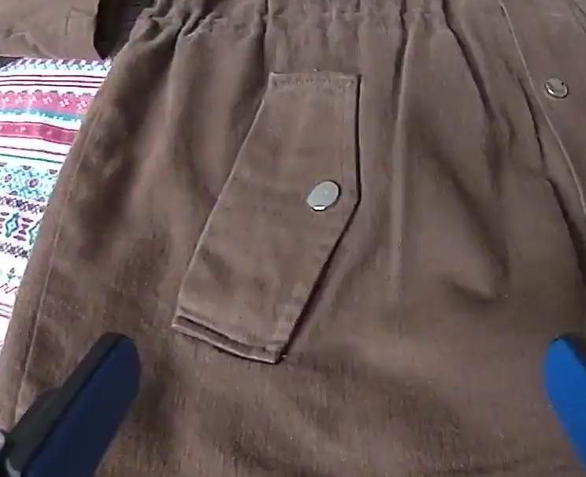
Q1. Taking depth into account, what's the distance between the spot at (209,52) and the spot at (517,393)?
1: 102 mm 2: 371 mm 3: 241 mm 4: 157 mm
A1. 3

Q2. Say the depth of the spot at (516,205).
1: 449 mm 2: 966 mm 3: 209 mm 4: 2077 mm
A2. 3

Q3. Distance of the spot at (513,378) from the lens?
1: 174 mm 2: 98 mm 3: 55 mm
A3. 1

